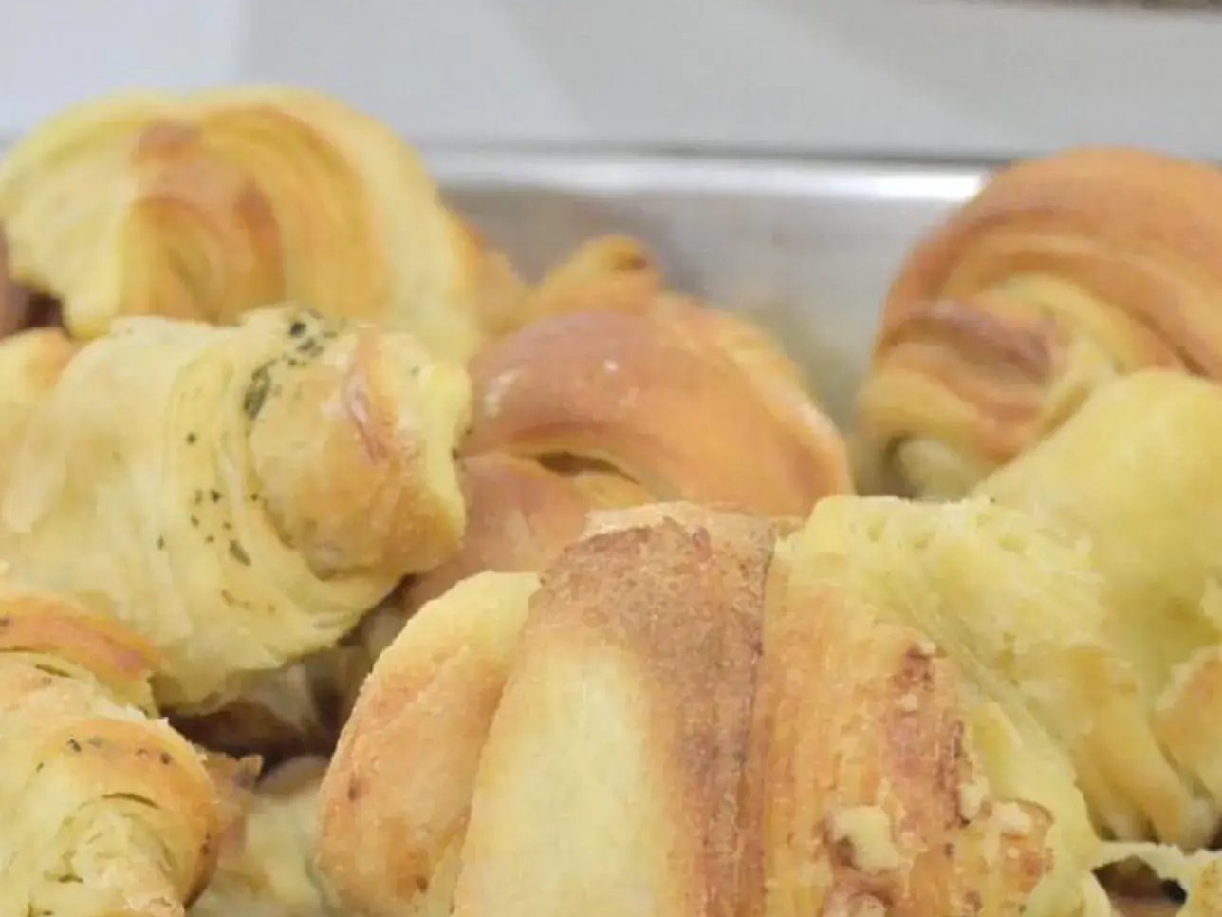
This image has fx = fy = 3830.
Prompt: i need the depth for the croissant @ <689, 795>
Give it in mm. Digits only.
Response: 397

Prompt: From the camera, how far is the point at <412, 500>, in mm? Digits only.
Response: 470

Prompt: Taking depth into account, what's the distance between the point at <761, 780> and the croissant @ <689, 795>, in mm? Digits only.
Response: 8

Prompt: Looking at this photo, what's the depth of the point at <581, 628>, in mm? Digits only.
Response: 404

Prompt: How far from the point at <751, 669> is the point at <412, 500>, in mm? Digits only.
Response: 78

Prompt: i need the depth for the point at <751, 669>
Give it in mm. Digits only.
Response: 403

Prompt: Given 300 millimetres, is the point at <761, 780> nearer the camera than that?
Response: no

